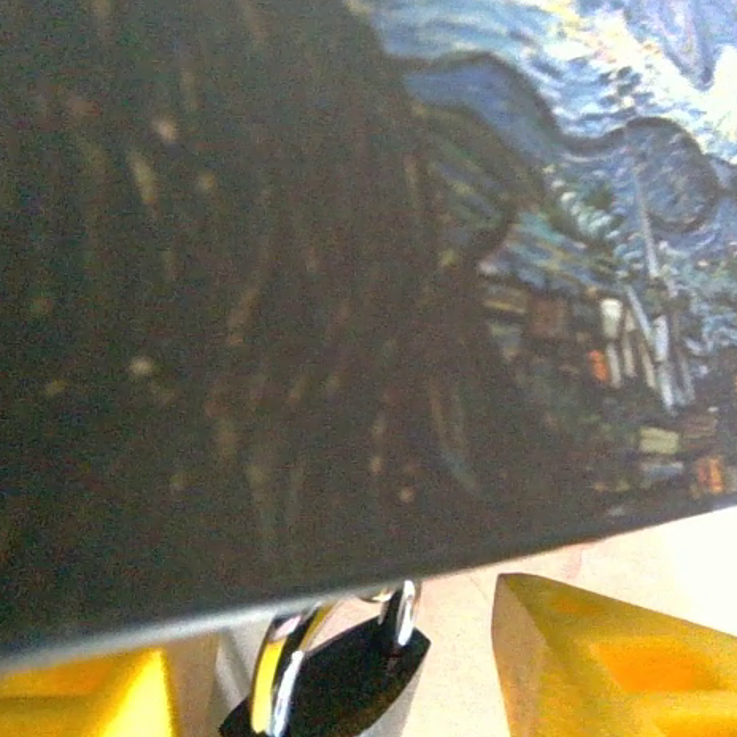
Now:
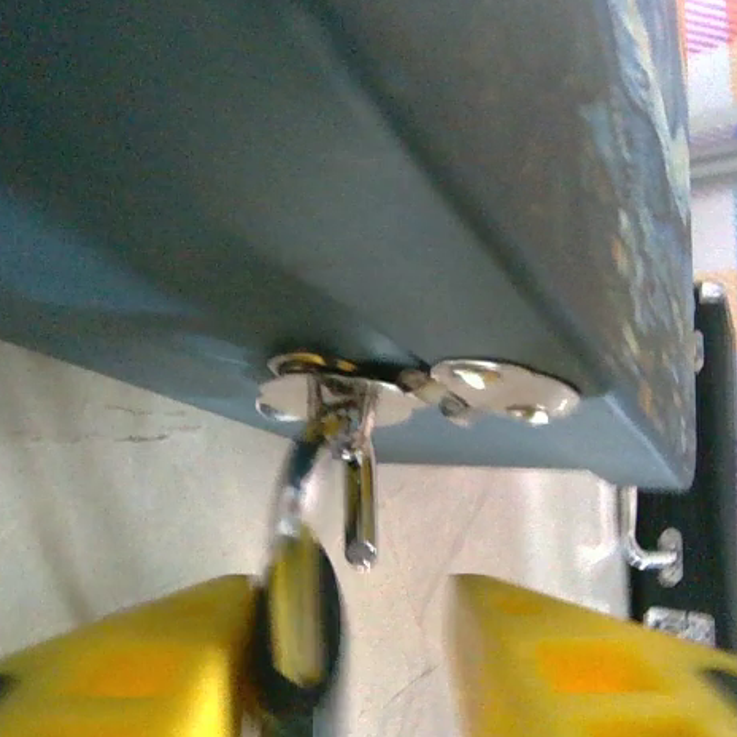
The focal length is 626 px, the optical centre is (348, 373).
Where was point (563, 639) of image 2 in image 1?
on the gripper
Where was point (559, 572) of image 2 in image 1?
[734, 578]
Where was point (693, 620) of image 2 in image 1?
out of view
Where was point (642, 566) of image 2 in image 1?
out of view
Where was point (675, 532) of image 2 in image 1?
out of view
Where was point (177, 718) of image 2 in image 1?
on the gripper
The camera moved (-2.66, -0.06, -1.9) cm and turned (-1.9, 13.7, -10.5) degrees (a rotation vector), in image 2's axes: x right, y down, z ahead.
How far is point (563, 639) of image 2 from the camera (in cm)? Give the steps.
In image 1: it moves with the camera, so can't triangulate
Estimated depth: about 7.0 cm
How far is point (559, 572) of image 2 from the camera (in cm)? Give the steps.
In image 1: (734, 578)
Lens distortion: small
With the camera's turn undone = (734, 578) rotated by (1.9, -13.7, 10.5) degrees = (513, 583)
Parallax in x = 513 - 559 = -46 px
Pixels from centre = 513 - 348 = 165 px
Depth = (focal length * move right - pixels from centre * move ahead) / parallax = (626 * (-2.66) - 165 * (-1.9)) / (-46) = (-1665.16 - (-313.5)) / (-46) = -1351.66 / (-46) = 29.4 cm
